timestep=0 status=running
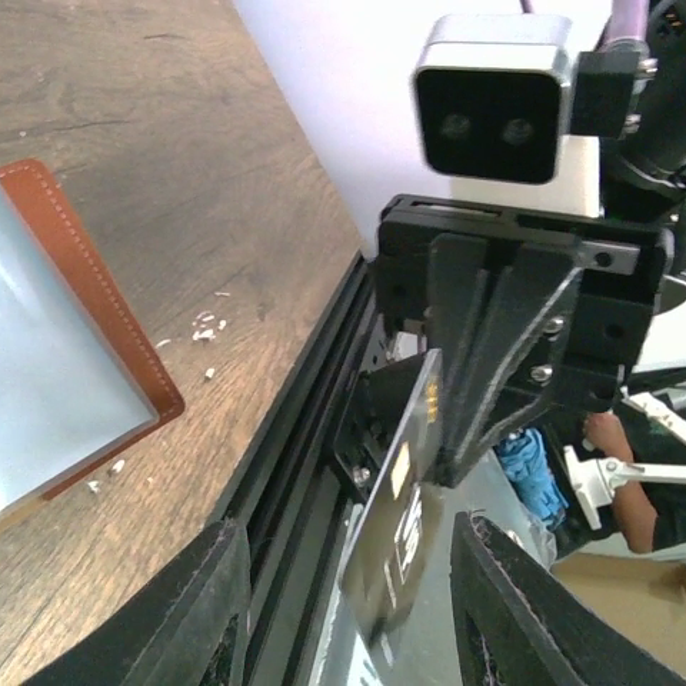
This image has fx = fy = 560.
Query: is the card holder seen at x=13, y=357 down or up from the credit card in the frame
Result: up
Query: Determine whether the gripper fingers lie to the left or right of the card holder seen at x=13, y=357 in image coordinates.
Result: right
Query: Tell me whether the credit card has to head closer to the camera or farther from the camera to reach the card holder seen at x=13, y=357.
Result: farther
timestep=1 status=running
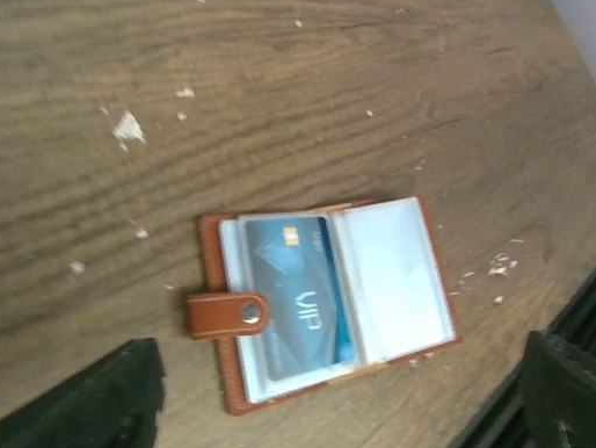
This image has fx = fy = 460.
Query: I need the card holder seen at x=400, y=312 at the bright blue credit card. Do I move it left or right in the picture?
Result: left
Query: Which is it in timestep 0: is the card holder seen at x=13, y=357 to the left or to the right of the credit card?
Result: left
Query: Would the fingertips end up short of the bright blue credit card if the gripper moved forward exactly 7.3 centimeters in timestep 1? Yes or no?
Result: yes
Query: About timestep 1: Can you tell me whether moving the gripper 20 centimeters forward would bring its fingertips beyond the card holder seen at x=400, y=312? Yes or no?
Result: yes
